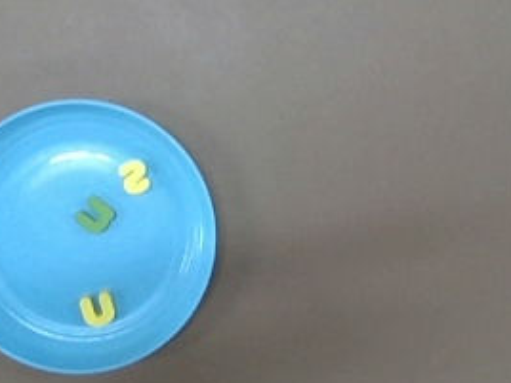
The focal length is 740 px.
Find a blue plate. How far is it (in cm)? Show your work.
Position in the image: (77, 216)
Edge pixels: (77, 101), (77, 372)
Size in pixels = 372 − 101 = 271 px
Real size ≈ 19.5 cm
Distance from the camera = focal length × real size ÷ size in pixels = 740 × 19.5 ÷ 271 = 53.2 cm
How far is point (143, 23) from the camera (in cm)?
54.8
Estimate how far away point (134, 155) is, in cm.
54.4
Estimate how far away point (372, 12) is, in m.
0.555
